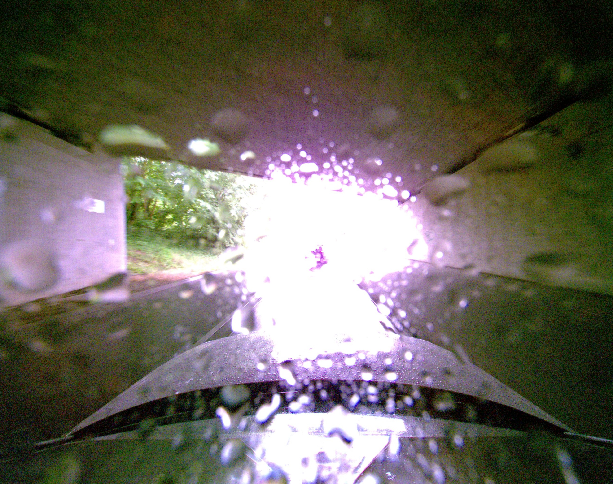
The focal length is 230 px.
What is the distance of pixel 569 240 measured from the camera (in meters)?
5.77

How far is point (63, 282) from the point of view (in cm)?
690

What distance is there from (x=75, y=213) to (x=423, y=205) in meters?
15.2

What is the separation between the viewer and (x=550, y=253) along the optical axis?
6222 millimetres

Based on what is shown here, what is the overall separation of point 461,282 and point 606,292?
9.01 ft

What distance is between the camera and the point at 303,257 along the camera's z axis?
13.5m

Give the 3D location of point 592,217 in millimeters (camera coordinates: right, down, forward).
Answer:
(6476, -521, 5270)

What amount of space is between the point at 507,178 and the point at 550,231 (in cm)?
218

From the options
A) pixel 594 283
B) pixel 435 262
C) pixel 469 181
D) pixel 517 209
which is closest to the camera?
pixel 594 283

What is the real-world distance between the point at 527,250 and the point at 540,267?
23.8 inches

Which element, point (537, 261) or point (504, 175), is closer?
point (537, 261)

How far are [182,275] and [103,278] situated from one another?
8.12 feet

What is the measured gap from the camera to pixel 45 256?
647 cm

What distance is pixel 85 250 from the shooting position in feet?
25.0

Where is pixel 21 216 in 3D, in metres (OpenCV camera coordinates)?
(-7.52, -0.61, 5.97)

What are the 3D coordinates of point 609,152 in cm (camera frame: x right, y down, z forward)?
(639, -186, 492)

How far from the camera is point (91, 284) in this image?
304 inches

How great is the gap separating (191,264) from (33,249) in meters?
7.52

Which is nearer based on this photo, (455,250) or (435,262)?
(455,250)

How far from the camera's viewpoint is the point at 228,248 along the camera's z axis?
20.3 metres

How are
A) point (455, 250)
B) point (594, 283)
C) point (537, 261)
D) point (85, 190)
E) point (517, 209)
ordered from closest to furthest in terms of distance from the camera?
point (594, 283) → point (537, 261) → point (517, 209) → point (85, 190) → point (455, 250)

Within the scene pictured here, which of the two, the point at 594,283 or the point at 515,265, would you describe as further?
the point at 515,265

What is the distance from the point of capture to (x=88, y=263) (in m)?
7.70
